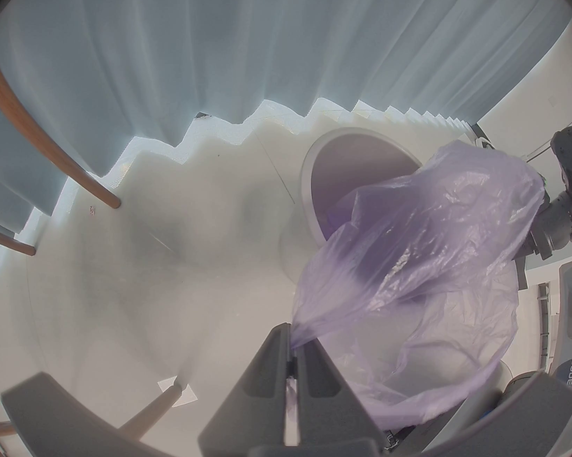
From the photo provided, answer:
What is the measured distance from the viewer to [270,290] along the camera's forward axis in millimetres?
350

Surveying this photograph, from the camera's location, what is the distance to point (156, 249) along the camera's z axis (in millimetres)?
322

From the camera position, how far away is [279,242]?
1.267 feet

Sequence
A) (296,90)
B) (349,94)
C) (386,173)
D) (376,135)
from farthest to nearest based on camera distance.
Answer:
(349,94)
(296,90)
(386,173)
(376,135)

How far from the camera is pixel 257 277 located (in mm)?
353

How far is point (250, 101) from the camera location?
0.399 meters

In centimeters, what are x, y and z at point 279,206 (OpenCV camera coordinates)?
(-1.5, -5.1, 41.4)

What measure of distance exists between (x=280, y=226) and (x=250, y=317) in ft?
0.657

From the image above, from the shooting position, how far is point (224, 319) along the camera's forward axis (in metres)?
0.312

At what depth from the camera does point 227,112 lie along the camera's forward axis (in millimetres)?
393

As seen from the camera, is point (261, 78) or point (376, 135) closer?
point (376, 135)

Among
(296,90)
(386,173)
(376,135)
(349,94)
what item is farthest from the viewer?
(349,94)

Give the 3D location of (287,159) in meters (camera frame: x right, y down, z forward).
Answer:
(0.003, -0.185, 0.467)

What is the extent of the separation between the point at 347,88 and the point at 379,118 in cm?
25.8

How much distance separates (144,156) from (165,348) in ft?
1.501

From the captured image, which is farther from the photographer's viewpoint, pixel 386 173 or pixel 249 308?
pixel 249 308

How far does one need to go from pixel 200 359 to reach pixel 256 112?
2.189 ft

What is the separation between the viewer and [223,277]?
338 mm

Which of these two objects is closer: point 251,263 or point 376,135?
point 376,135

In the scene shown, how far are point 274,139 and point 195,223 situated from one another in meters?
0.316

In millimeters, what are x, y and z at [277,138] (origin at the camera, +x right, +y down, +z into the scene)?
(-23, -258, 489)

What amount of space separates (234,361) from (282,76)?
688mm

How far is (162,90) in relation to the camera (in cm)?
24.9
